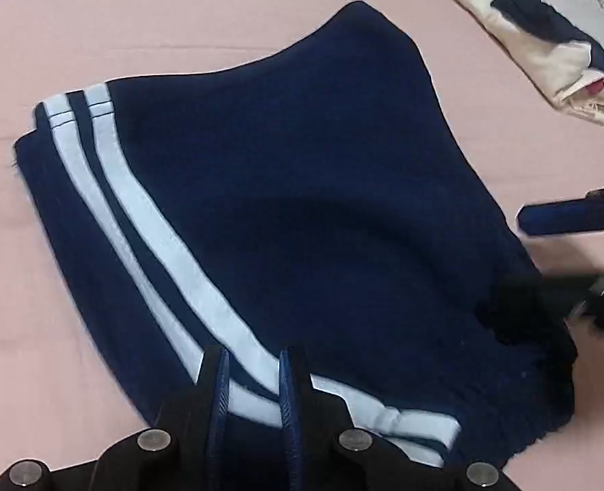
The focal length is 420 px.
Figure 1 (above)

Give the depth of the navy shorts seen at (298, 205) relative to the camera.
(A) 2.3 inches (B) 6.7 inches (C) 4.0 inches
B
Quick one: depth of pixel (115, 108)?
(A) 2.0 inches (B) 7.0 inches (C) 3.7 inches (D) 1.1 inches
B
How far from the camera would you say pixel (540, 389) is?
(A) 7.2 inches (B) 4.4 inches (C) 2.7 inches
A
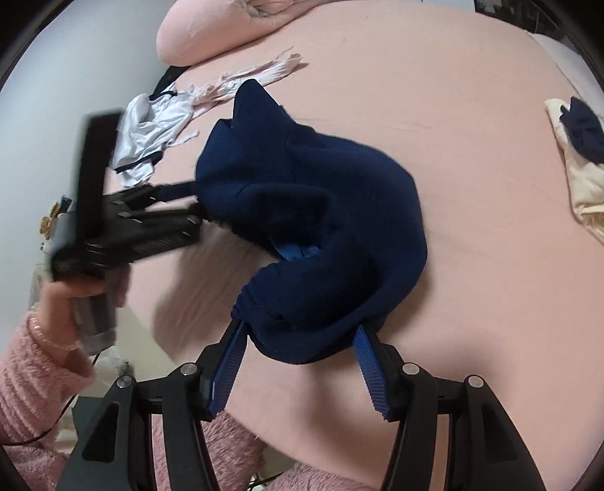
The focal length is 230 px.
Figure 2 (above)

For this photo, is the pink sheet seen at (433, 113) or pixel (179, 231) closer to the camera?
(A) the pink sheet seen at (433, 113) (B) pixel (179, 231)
B
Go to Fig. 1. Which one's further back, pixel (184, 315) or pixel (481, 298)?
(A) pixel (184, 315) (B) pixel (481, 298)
B
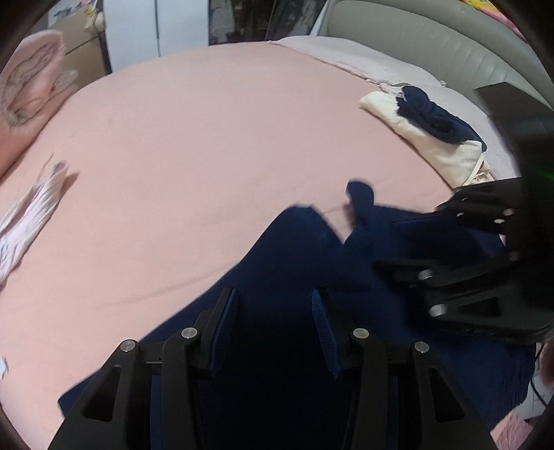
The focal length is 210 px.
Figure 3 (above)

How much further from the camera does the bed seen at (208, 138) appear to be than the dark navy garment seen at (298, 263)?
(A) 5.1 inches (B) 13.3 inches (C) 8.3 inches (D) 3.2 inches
D
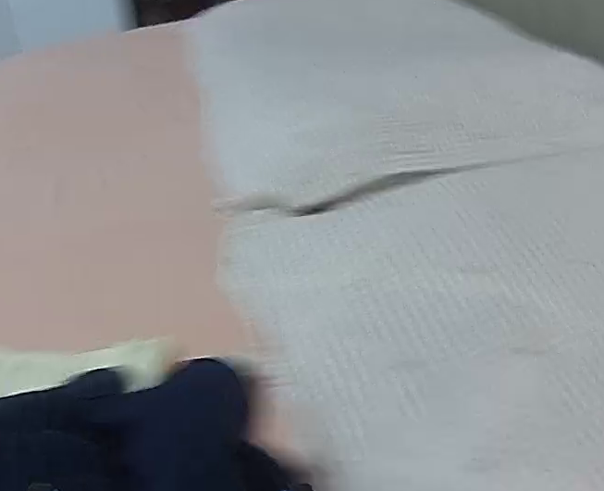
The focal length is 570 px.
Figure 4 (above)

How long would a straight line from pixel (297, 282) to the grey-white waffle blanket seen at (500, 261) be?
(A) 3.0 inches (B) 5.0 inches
B
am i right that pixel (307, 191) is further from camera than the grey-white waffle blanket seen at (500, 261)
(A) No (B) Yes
B
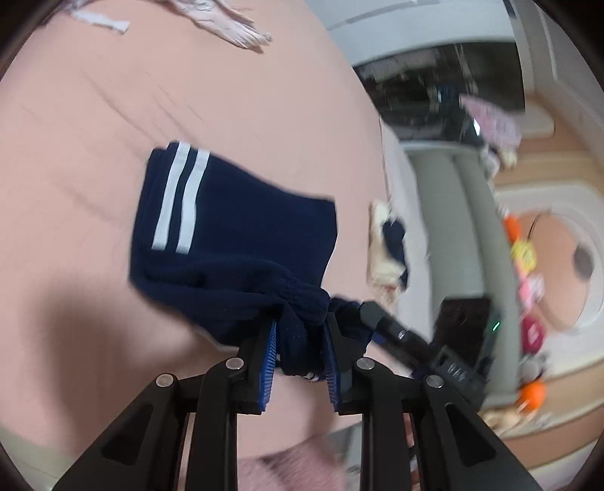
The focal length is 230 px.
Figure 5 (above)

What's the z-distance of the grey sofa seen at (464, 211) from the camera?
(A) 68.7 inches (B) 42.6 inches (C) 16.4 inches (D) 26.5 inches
B
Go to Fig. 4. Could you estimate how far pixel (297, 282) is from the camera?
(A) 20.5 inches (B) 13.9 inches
B
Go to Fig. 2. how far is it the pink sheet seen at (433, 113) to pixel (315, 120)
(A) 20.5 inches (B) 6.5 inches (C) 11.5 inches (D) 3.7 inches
B
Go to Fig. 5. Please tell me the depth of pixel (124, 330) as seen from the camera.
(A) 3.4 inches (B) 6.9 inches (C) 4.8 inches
C
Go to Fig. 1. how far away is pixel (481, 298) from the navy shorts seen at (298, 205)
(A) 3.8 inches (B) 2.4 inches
A
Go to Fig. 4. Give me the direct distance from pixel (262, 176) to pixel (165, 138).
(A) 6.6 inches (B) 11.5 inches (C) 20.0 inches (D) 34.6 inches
A
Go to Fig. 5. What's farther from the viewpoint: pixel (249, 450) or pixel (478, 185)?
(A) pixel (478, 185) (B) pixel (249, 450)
A
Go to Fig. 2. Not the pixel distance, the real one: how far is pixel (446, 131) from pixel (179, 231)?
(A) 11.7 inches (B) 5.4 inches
A
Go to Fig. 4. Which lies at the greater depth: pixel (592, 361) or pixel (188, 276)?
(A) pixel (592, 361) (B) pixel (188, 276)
B
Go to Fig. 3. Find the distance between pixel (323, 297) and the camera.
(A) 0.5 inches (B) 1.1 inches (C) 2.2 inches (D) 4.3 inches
D
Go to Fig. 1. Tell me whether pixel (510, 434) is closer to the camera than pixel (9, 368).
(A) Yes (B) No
B
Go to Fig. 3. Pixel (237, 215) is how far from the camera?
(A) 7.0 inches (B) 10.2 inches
A
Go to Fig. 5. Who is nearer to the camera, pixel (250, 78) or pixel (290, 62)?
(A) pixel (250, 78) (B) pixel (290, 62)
A
